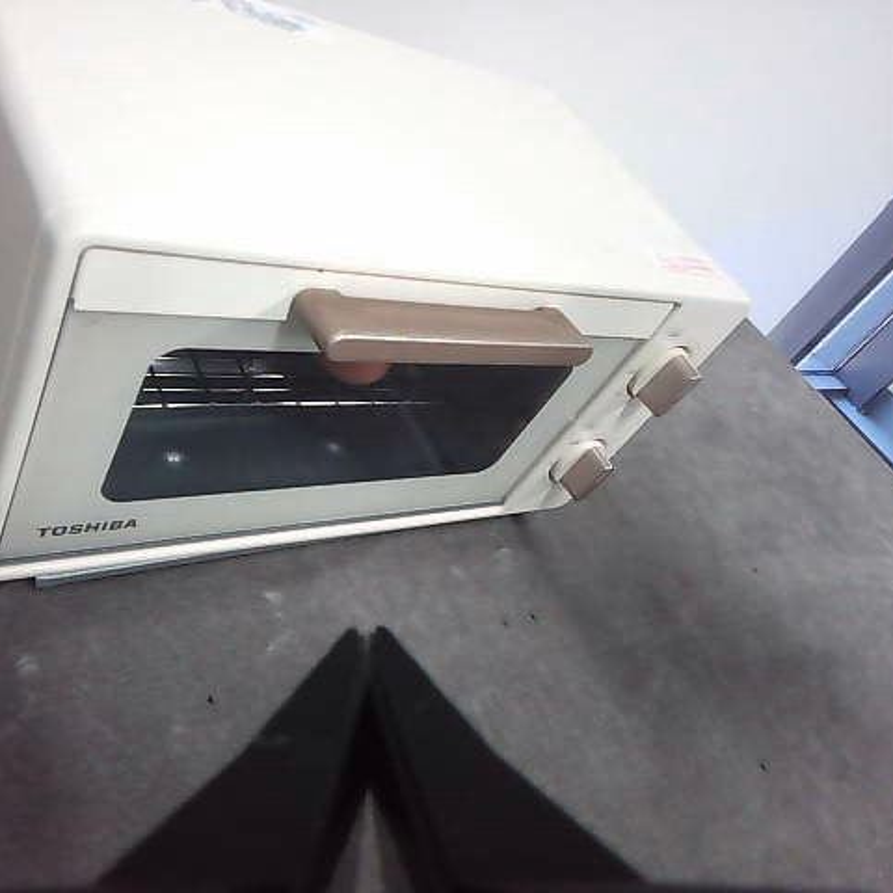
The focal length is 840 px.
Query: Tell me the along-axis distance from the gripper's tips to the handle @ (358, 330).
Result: about 17.4 cm
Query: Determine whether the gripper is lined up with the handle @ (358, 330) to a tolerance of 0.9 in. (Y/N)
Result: Y
